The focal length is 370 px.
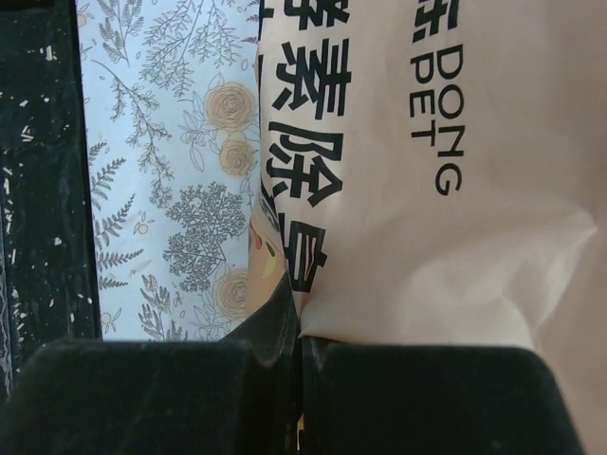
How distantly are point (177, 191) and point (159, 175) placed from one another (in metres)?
0.02

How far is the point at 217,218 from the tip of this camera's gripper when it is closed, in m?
0.15

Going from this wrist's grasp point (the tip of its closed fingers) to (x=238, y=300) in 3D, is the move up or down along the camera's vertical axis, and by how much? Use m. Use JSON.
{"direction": "down", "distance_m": 0.033}

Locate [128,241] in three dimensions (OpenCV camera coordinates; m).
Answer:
(-0.134, 0.007, 0.284)

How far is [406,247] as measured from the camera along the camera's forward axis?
80 mm

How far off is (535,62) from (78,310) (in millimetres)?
318

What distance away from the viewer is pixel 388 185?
91 mm

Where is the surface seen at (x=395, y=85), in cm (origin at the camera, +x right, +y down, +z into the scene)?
(2.3, -3.7, 9.3)

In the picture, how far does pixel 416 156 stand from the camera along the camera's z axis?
0.09 metres

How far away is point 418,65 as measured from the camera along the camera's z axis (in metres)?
0.09

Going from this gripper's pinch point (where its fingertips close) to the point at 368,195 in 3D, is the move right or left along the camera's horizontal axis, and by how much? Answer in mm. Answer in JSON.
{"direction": "right", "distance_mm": 18}

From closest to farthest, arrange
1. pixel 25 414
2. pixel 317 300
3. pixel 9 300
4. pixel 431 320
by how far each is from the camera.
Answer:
1. pixel 25 414
2. pixel 431 320
3. pixel 317 300
4. pixel 9 300

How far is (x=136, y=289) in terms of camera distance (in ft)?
0.93

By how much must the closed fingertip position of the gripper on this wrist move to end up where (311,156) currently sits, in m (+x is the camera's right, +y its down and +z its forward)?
(0.003, -0.040, -0.047)

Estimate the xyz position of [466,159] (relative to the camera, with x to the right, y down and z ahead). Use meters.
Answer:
(0.035, -0.016, 0.080)

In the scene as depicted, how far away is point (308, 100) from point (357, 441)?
0.303 ft

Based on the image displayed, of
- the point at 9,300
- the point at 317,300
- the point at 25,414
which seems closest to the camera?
the point at 25,414

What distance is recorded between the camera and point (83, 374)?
32 mm

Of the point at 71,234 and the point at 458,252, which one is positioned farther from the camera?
the point at 71,234

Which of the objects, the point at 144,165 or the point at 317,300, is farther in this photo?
the point at 144,165

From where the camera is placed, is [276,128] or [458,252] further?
[276,128]

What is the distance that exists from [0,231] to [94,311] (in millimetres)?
94

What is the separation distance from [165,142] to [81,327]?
156 mm

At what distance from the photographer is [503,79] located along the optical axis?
0.07 meters

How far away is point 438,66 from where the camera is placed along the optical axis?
8.4 cm

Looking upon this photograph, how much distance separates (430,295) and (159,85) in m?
0.29

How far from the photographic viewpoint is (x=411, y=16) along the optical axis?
89 millimetres
